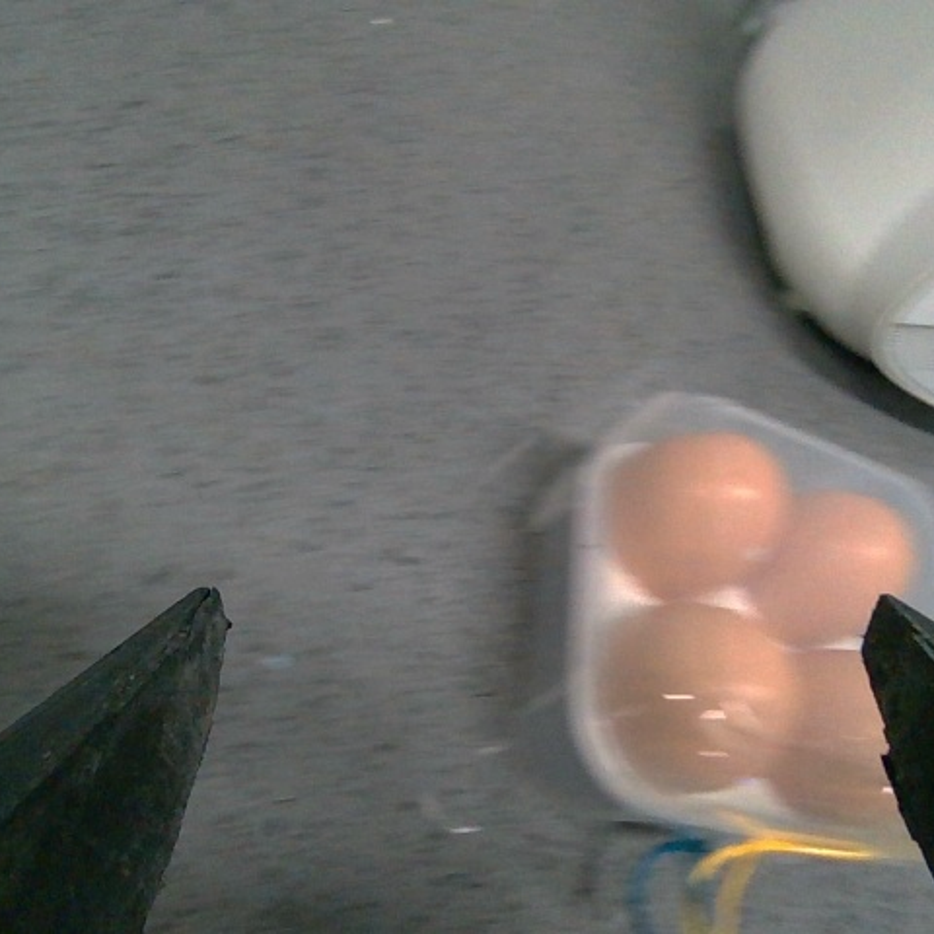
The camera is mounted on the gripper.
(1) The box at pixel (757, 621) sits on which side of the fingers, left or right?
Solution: right
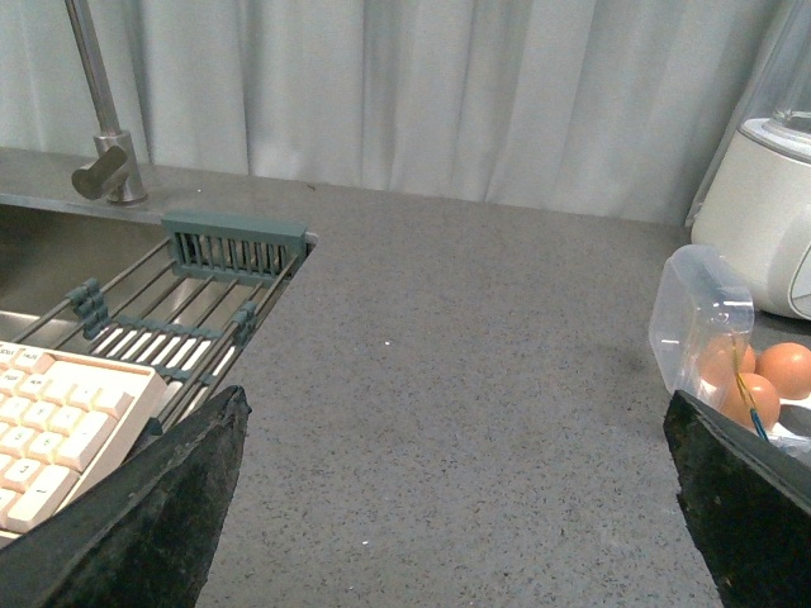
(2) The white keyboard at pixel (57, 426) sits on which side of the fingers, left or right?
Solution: left
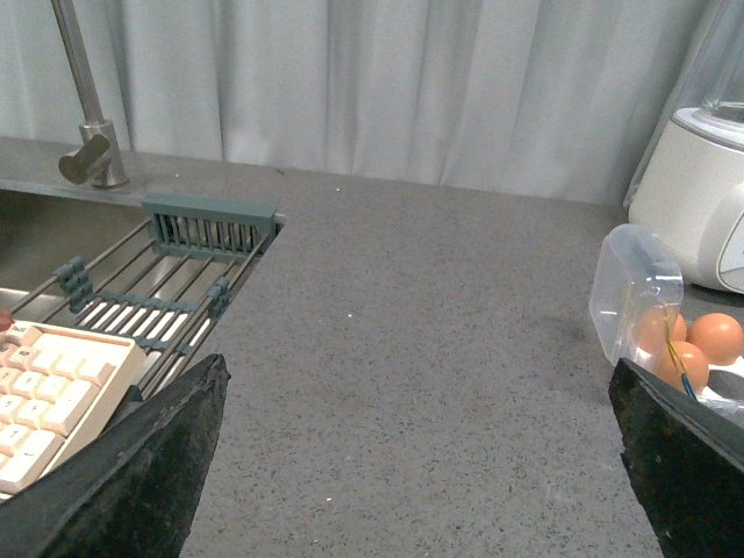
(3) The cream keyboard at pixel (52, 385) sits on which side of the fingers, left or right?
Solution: left
